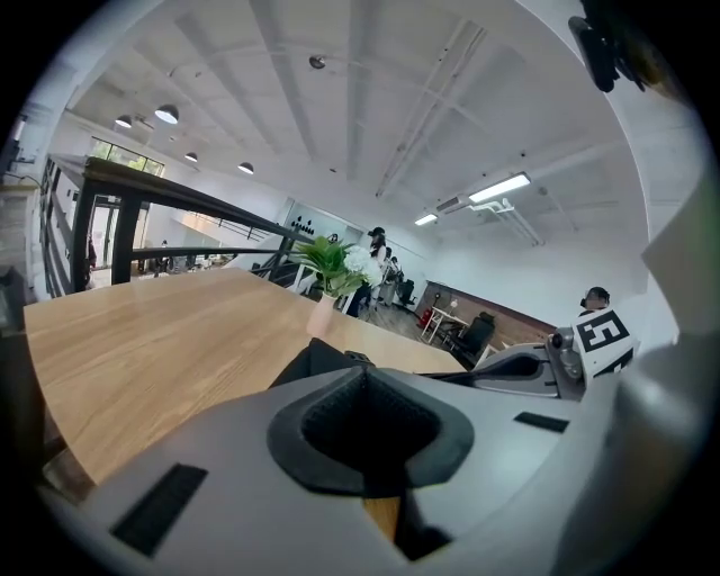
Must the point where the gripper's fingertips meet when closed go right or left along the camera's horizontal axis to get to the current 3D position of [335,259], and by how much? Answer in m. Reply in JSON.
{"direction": "left", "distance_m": 0.070}

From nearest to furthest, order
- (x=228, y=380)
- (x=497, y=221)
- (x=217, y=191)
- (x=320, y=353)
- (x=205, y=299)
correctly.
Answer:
(x=320, y=353)
(x=228, y=380)
(x=205, y=299)
(x=497, y=221)
(x=217, y=191)

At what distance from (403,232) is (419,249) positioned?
0.796 m

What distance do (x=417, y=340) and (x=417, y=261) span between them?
3.100m

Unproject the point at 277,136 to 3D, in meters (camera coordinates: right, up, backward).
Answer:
(-2.356, 4.224, -3.591)

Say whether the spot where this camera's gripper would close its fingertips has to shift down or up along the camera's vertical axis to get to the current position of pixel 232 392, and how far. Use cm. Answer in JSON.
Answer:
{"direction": "down", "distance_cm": 10.9}

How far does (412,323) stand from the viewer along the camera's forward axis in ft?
14.904

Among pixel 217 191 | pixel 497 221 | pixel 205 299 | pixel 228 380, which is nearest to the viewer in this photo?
pixel 228 380

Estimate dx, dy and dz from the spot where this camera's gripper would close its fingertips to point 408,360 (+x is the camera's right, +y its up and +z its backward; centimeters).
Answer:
(16.7, -22.0, -46.1)

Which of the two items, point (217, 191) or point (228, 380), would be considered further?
point (217, 191)

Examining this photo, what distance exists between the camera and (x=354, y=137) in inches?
122.69

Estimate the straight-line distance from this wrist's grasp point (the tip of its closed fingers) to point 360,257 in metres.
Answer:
0.322

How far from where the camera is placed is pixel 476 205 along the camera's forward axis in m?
2.527

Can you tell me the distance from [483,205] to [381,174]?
116.05 inches

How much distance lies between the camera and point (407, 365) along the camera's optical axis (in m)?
0.533

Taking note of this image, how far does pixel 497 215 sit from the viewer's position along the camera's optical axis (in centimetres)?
232.5

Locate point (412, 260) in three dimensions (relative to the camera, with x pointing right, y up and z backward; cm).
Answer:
(177.8, 85.4, -563.5)

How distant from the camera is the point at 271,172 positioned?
14.882 ft

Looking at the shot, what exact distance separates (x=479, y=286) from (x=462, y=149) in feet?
9.343

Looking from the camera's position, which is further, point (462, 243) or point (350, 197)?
point (350, 197)

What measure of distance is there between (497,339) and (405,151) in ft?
13.085

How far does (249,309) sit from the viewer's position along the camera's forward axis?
43.2 centimetres

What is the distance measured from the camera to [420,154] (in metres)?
2.790

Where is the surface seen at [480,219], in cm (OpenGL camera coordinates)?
(286.6, 155.9, -339.2)

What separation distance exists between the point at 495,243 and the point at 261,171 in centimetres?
702.7

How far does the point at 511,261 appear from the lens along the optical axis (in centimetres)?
278.1

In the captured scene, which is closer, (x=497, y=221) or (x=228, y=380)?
(x=228, y=380)
